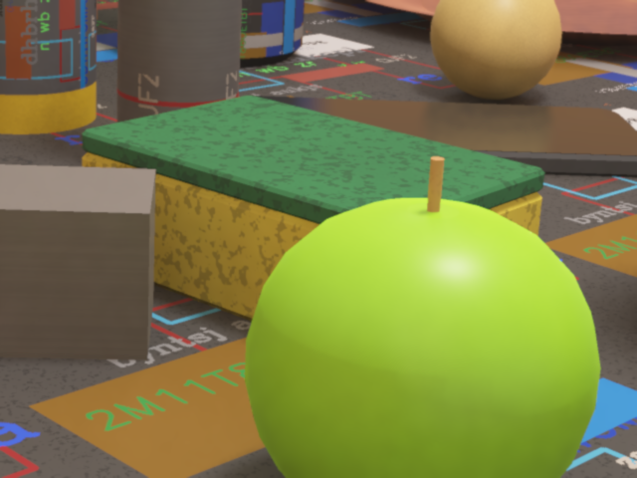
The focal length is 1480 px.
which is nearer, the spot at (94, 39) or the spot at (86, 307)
the spot at (86, 307)
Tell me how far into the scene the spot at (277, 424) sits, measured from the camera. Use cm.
~27.0 centimetres
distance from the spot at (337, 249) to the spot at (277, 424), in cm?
~3.4 centimetres
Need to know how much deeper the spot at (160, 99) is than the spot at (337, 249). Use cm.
~22.7 centimetres
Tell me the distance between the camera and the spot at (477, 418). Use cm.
~25.5 centimetres
